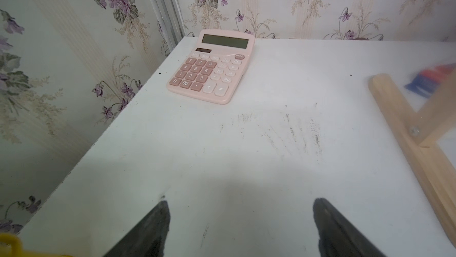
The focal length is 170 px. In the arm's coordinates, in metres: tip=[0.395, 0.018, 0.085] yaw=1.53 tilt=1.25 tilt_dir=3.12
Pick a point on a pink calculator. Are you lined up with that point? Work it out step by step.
Pink calculator: at (210, 66)
Going straight down, the gripper lands at: (248, 239)
Error right in the image ≈ -0.062 m
Error up in the image ≈ 0.233 m
Image right, in the arm's axes = (cos(yaw), sin(yaw)) = (cos(1.53), sin(1.53)) = (0.041, 0.999)
Image up, in the arm's axes = (-sin(yaw), cos(yaw)) = (-0.999, 0.041)
Move = error right * image right + error up * image up = -0.062 * (0.041, 0.999) + 0.233 * (-0.999, 0.041) = (-0.235, -0.052) m
New position = tip + move = (0.395, 0.018) + (-0.235, -0.052) = (0.160, -0.034) m
Distance to move = sqrt((-0.235)^2 + (-0.052)^2) = 0.241 m
Lined up (within 0.02 m)? 0.241 >= 0.02, so no
